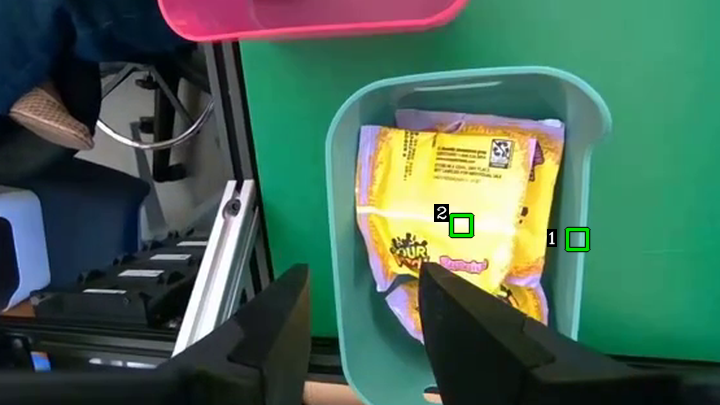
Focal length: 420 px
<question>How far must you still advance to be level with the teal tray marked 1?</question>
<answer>Approx. 60 millimetres</answer>
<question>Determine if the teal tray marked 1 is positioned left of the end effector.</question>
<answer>No</answer>
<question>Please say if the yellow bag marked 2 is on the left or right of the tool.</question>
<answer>Right</answer>
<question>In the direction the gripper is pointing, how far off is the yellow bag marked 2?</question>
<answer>Approx. 81 millimetres</answer>
